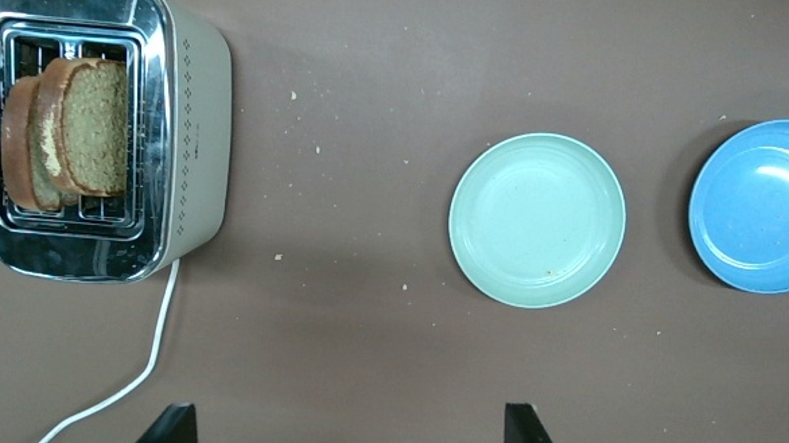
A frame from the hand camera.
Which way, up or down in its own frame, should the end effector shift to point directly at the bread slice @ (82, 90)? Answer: Up
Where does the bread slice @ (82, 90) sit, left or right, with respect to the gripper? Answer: Left
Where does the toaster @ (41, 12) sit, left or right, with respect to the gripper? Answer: Left
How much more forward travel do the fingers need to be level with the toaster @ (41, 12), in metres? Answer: Around 0.245 m
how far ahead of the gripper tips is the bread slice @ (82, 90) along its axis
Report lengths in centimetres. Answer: Around 22.8 cm
